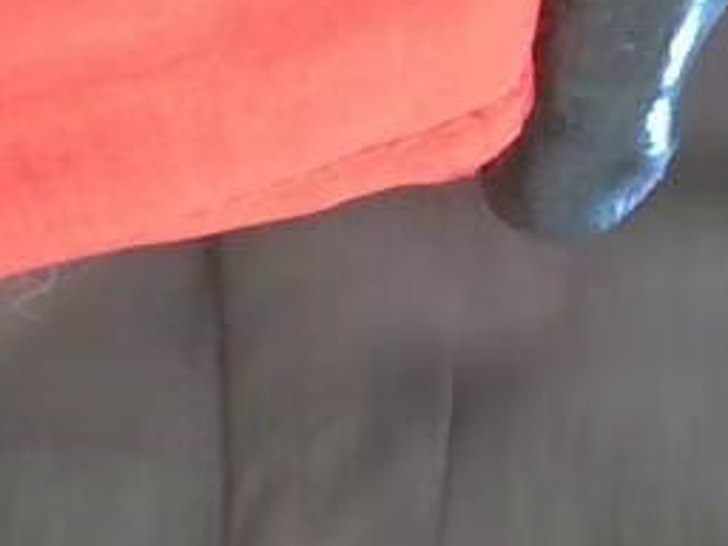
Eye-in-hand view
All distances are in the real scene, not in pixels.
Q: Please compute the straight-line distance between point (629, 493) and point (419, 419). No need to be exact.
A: Best guess: 15 centimetres.
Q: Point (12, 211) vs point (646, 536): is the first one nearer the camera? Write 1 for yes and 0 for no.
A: 1
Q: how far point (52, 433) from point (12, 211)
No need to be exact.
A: ~59 centimetres
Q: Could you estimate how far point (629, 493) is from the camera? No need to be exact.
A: Its depth is about 74 centimetres.
